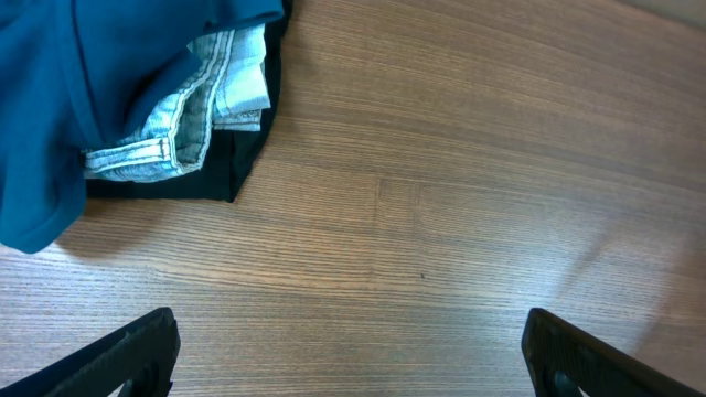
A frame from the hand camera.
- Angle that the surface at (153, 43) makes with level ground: 63 degrees
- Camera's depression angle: 70 degrees
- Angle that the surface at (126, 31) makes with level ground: 42 degrees
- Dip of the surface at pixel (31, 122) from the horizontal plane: 31 degrees
